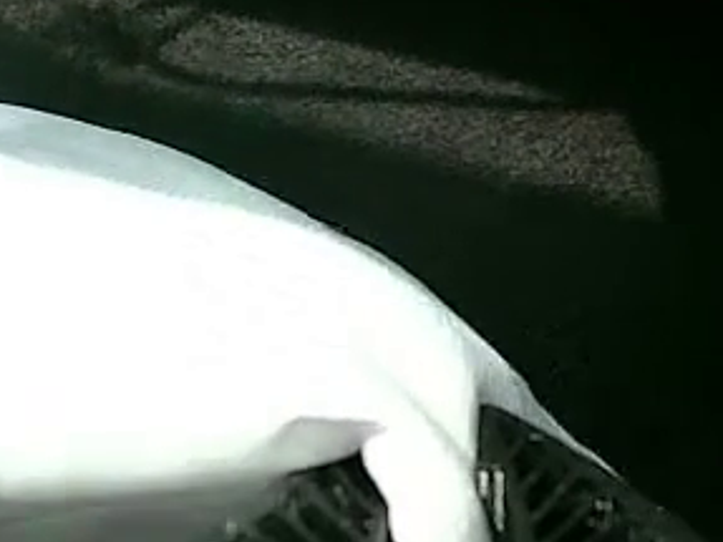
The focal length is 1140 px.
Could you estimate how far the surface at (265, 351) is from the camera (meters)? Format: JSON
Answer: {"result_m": 0.137}
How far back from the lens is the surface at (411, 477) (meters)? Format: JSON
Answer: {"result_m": 0.123}
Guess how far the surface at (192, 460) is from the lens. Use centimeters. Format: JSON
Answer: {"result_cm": 13.9}
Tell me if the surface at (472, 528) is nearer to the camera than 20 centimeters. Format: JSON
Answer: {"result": true}
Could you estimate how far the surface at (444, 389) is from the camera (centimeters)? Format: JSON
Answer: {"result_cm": 13.6}
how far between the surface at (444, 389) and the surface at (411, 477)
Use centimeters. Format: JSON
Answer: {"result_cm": 1.6}
